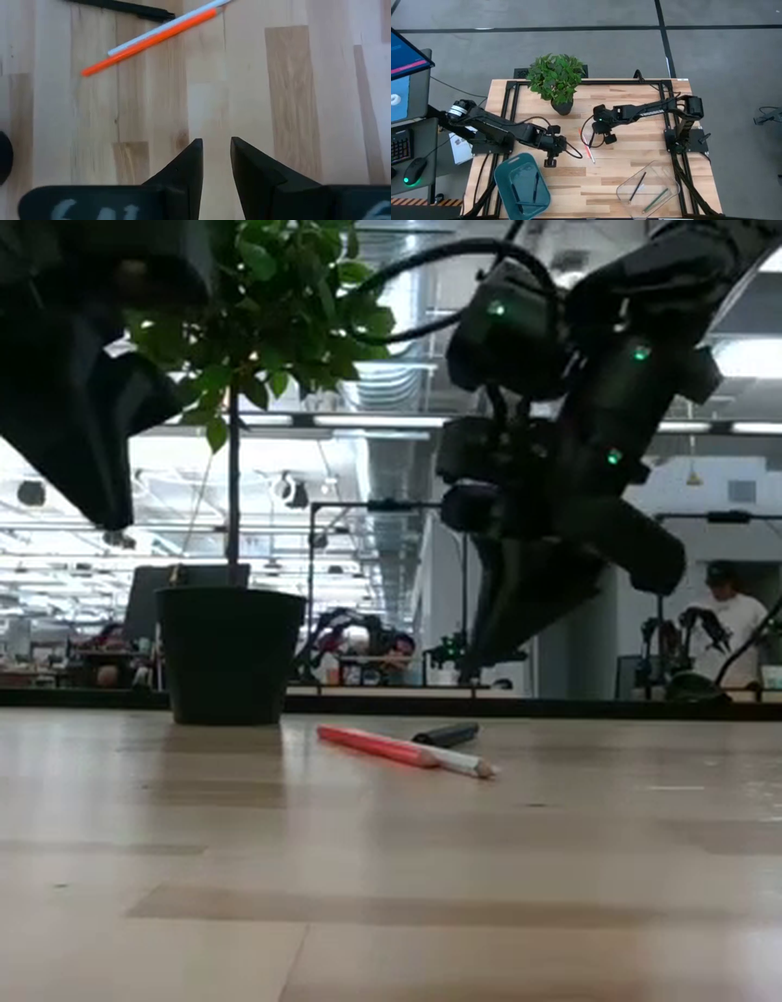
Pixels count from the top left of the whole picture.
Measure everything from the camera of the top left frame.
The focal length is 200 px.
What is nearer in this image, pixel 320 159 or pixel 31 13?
pixel 320 159

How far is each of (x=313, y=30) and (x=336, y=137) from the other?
0.115m

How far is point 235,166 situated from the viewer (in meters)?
0.095

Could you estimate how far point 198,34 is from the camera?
21.8cm

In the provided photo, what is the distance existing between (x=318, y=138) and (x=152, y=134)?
0.172 meters

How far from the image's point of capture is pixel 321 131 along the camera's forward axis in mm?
202

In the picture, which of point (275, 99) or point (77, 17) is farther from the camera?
point (77, 17)

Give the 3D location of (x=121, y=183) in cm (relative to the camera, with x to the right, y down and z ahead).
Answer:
(-8.1, 7.7, 21.1)

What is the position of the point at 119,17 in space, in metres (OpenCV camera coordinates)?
(-0.089, -0.108, 0.225)

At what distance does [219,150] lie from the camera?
0.207 m

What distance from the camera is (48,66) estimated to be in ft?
0.741

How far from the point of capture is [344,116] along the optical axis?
202mm

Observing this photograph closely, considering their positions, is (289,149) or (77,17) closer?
(289,149)

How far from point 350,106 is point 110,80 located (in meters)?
0.257

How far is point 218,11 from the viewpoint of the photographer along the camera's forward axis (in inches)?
8.62

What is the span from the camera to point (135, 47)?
0.715 ft

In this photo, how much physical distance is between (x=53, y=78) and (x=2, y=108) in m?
0.069
